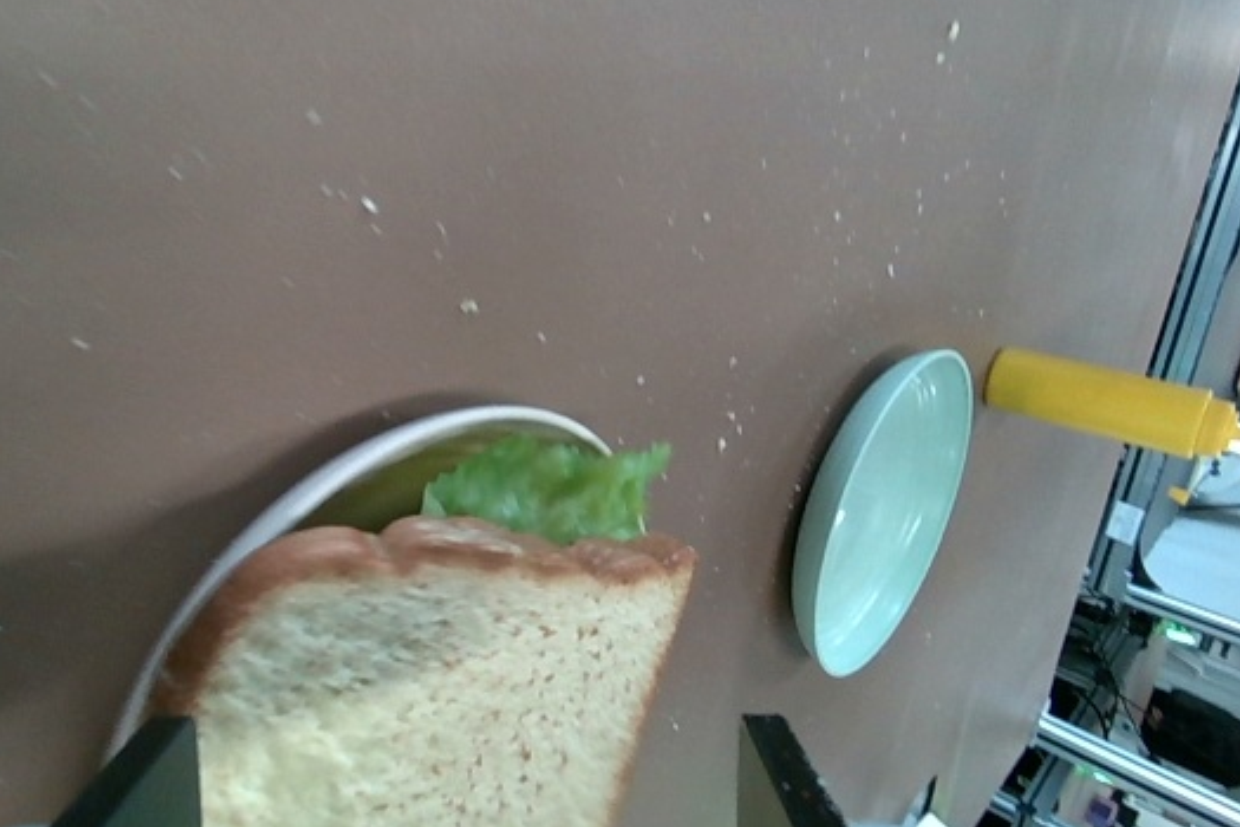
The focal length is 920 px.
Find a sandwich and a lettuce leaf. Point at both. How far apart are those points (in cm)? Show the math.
Sandwich: at (419, 695), depth ≈ 21.0 cm
Lettuce leaf: at (556, 490), depth ≈ 28.1 cm
Offset across the image ≈ 5.2 cm
Depth offset = 28.1 - 21.0 = 7.1 cm
Distance = √(offset across the image² + depth offset²) = √(5.2² + 7.1²) = 8.8 cm
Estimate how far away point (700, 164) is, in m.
0.333
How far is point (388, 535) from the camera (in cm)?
20.9
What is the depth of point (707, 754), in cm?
49.0
